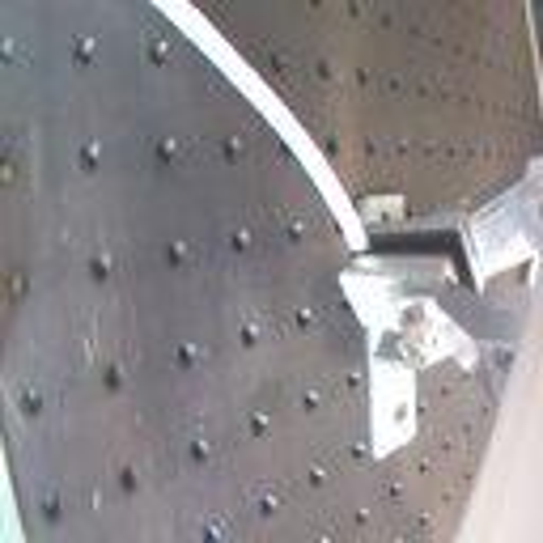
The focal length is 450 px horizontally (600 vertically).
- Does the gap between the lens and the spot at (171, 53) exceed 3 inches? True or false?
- true
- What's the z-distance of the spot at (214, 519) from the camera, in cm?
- roughly 14 centimeters
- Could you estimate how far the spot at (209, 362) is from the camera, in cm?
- roughly 14 centimeters
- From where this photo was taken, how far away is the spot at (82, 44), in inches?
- roughly 5 inches
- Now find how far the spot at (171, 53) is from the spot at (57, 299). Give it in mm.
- roughly 69 millimeters
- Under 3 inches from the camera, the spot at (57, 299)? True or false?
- false
